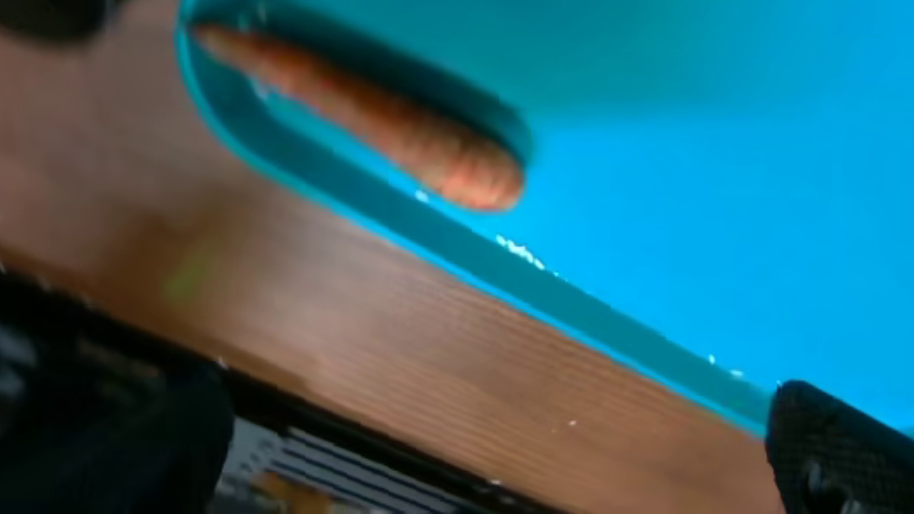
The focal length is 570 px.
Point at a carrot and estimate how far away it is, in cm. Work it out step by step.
Location: (462, 165)
Edges: (215, 24), (518, 197)
Apparent size = sqrt((518 - 215)**2 + (197 - 24)**2) = 349 px
Actual size ~ 11.9 cm
Distance from the camera = focal length * actual size / apparent size = 570 * 11.9 / 349 = 19.4 cm
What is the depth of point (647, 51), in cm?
19.1
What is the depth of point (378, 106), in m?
0.193
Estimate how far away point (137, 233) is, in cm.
27.1
